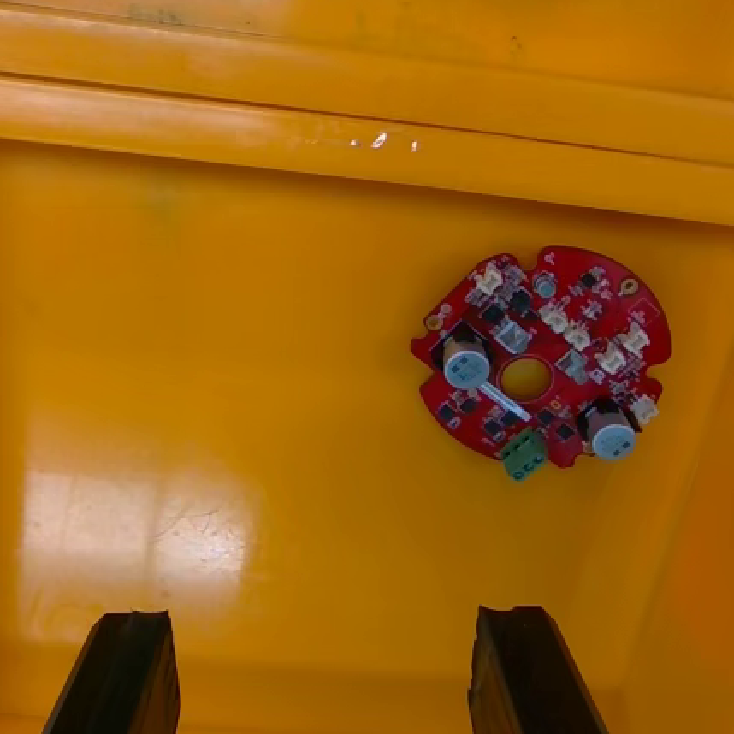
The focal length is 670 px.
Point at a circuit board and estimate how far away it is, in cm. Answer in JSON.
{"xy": [592, 332], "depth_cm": 24.2}
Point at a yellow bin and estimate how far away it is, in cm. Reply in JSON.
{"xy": [204, 142], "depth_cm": 17.1}
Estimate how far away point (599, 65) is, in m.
0.227
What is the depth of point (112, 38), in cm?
16.3
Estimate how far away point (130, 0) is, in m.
0.219
